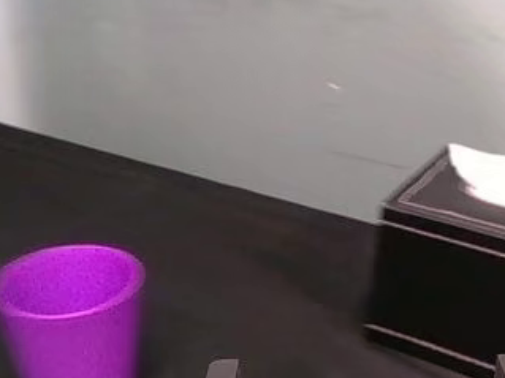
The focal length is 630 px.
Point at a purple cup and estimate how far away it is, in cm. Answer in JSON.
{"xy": [72, 374], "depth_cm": 27.8}
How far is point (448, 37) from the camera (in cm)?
72.6
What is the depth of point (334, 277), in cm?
46.1
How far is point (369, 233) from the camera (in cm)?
52.9
